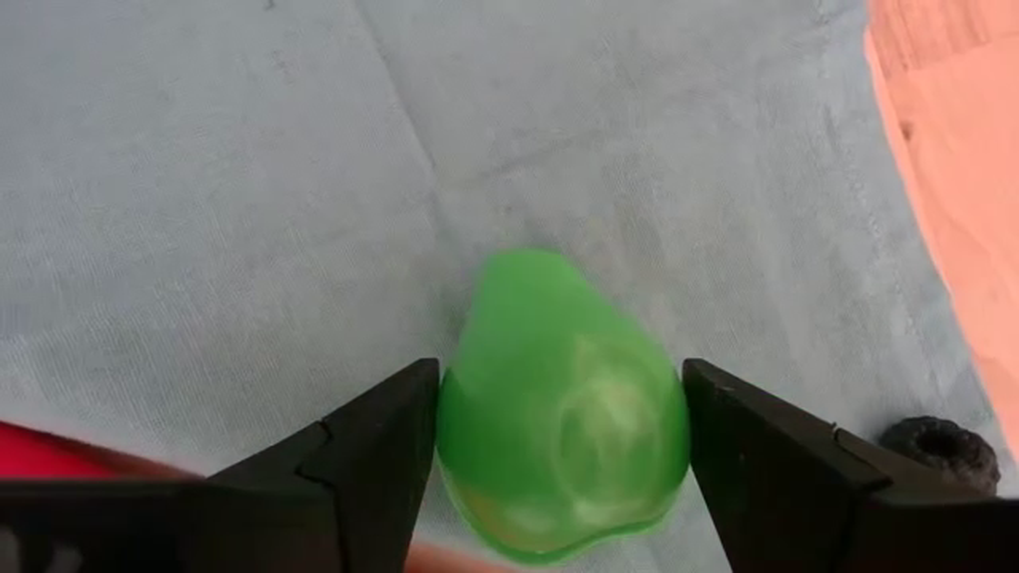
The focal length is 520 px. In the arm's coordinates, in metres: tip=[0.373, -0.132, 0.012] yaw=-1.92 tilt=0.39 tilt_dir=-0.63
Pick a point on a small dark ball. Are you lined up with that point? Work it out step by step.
Small dark ball: at (929, 438)
Spot straight below the gripper: (561, 382)
Gap right in the picture ≈ 0.097 m
Gap up in the picture ≈ -0.018 m
Picture right, in the arm's axes = (cos(yaw), sin(yaw)) = (cos(-1.92), sin(-1.92)) = (-0.342, -0.940)
Picture up, in the arm's axes = (-sin(yaw), cos(yaw)) = (0.940, -0.342)
Move = gap right × picture right + gap up × picture up = 0.097 × (-0.342, -0.940) + (-0.018) × (0.940, -0.342) = (-0.050, -0.085) m
Goal = tip + move = (0.373, -0.132) + (-0.050, -0.085) = (0.323, -0.217) m
Length of the move = √((-0.050)² + (-0.085)²) = 0.099 m
Lined up (within 0.02 m)? 0.099 ≥ 0.02, so no
